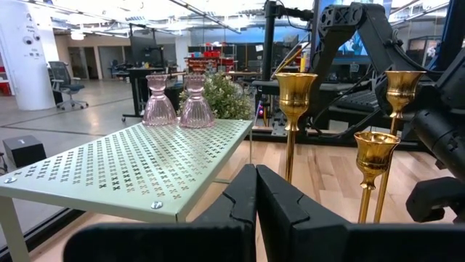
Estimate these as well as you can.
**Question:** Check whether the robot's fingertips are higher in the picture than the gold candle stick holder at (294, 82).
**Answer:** No.

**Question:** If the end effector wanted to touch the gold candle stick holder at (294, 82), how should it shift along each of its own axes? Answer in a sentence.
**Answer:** For the tool tip to get to the gold candle stick holder at (294, 82), move it 1.4 inches right, 1.2 inches up and 3.3 inches forward.

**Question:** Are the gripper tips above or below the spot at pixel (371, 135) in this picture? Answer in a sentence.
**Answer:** In the picture, the gripper tips are below the spot at pixel (371, 135).

